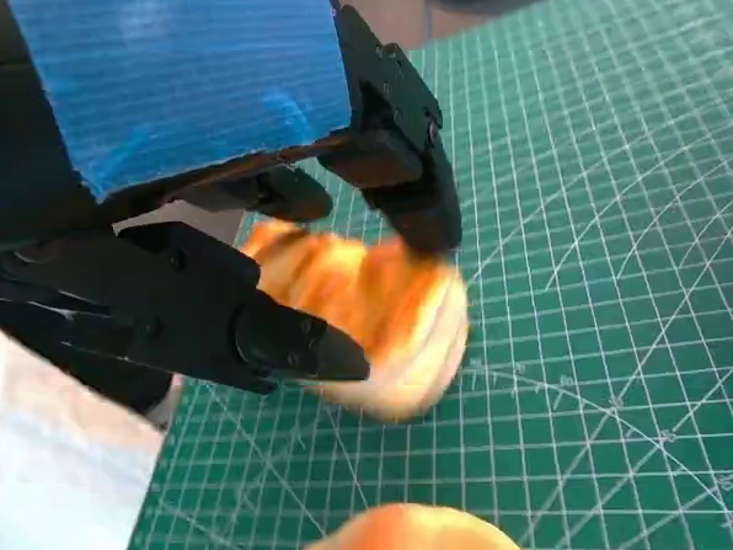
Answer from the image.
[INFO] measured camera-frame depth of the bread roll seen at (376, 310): 16.0cm.
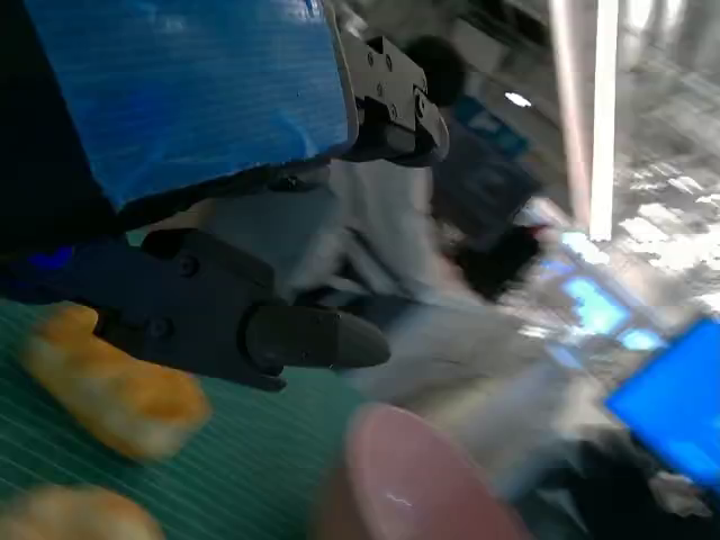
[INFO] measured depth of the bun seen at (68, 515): 19.5cm.
